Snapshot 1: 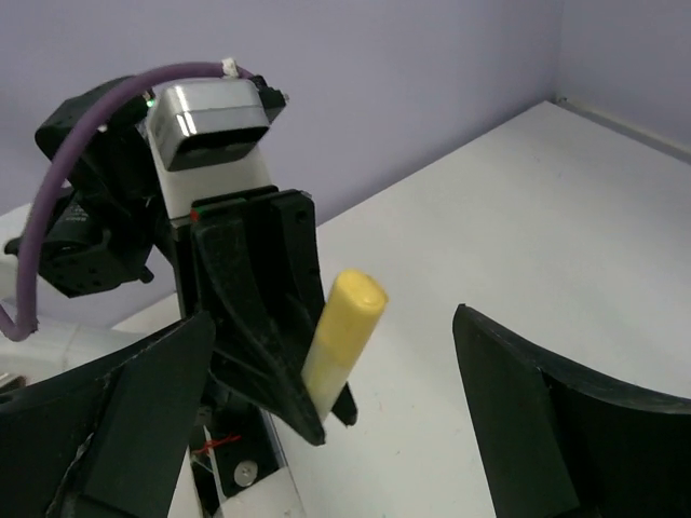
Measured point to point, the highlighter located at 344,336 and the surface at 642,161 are 68 cm apart.
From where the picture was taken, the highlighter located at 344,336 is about 18 cm away.
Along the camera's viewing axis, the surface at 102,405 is 8 cm out.
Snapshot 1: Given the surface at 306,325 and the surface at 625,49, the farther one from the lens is the surface at 625,49.
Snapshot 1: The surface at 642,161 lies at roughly 65 cm from the camera.
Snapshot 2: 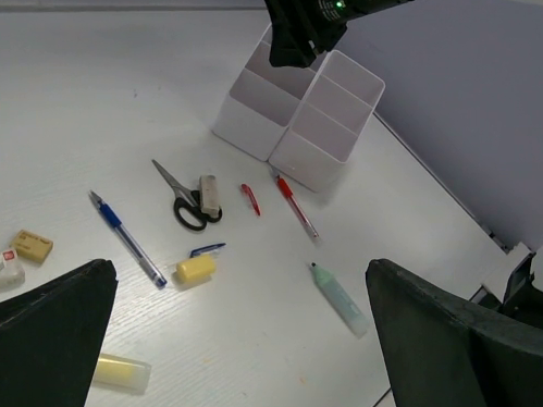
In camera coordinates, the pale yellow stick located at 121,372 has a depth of 36 cm.
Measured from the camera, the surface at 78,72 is 57 cm away.
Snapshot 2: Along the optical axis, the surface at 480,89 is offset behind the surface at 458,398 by 68 cm.
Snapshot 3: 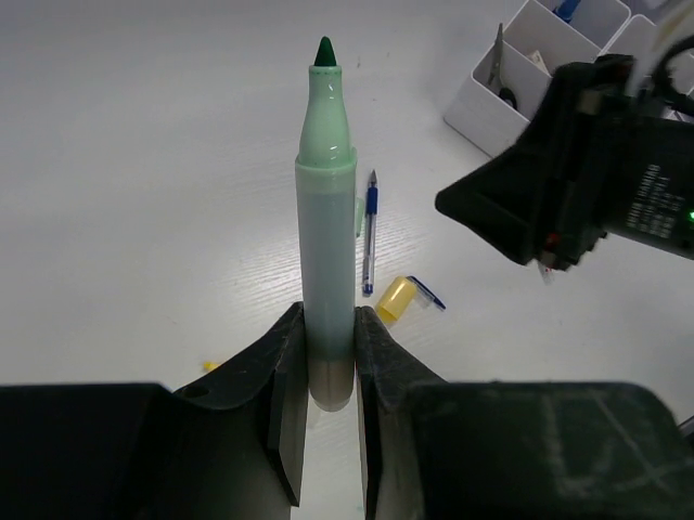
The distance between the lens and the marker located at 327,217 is 10 cm.
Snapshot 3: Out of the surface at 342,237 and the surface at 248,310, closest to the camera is the surface at 342,237.
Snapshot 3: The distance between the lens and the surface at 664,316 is 48 cm.
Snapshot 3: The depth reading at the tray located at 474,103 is 45 cm.
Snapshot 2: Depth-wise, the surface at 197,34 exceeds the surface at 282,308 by 28 cm.
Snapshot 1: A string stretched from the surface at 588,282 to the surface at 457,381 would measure 22 cm.
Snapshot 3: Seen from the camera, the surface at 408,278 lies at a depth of 42 cm.
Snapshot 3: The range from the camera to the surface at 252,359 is 9 cm.
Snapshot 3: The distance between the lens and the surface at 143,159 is 39 cm.
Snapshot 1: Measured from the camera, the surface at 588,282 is 54 cm away.
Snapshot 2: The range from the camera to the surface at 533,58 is 70 cm.
